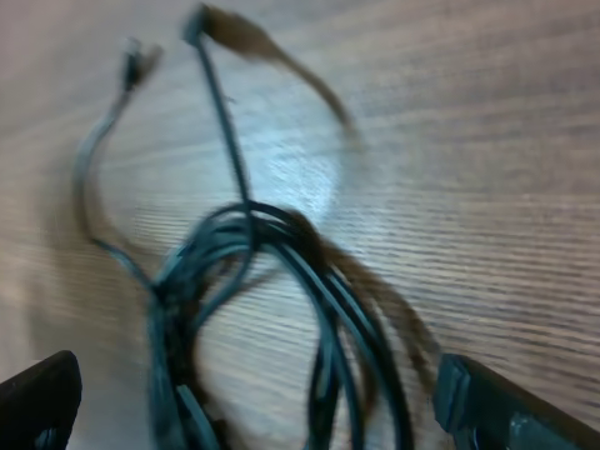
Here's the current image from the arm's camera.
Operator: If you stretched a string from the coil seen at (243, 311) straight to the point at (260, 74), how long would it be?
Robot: 9.8 centimetres
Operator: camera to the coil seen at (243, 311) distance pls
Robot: 16.4 centimetres
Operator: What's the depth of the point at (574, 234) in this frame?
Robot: 10.7 centimetres
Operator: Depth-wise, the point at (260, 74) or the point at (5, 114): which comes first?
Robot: the point at (260, 74)
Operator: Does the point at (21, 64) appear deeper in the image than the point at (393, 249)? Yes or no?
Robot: yes
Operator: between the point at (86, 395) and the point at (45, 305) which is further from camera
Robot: the point at (45, 305)
